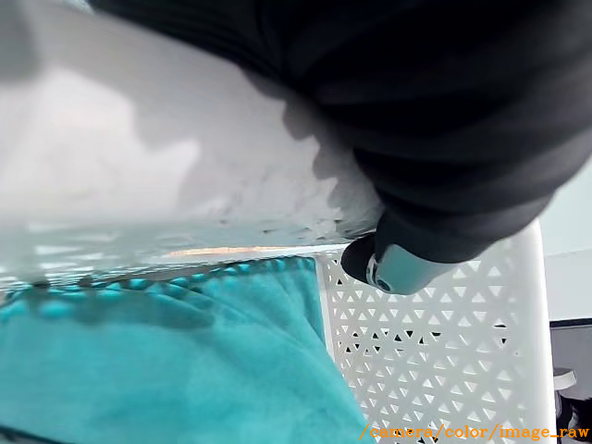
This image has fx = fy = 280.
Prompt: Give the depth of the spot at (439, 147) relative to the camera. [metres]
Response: 0.049 metres.

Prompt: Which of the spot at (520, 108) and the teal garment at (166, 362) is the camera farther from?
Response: The teal garment at (166, 362).

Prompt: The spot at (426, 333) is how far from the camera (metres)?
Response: 0.194 metres.

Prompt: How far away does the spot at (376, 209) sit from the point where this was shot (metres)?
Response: 0.078 metres.

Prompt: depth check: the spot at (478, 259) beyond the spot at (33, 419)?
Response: Yep.

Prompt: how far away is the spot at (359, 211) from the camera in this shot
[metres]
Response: 0.078 metres.

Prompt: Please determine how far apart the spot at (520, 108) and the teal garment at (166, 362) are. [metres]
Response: 0.147 metres.

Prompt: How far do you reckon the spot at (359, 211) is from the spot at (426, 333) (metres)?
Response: 0.155 metres.

